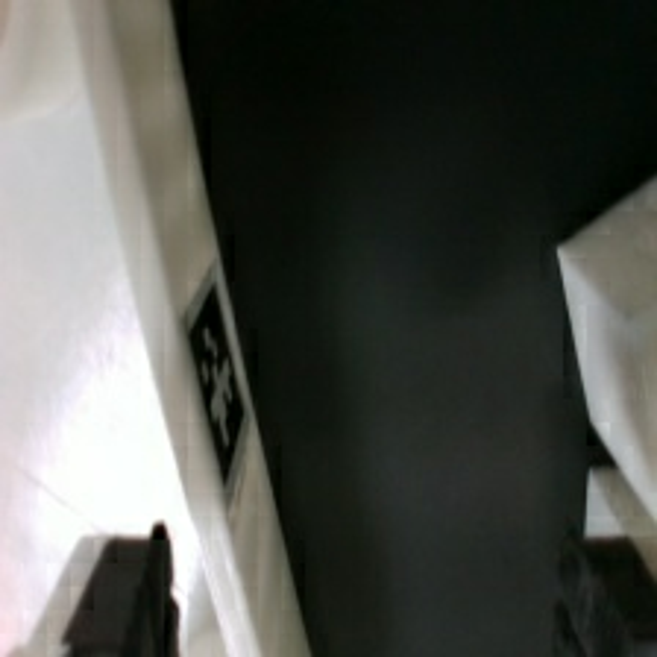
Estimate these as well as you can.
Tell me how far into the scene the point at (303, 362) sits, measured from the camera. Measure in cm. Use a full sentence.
Relative to the camera, the point at (303, 362) sits at a depth of 11.9 centimetres.
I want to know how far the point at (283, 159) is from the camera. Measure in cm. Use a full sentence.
The distance from the camera to the point at (283, 159) is 10.9 centimetres.
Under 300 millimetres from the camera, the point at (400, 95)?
Yes
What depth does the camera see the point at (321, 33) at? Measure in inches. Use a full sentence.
The distance between the lens and the point at (321, 33) is 4.1 inches.
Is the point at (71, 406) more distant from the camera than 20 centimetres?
No
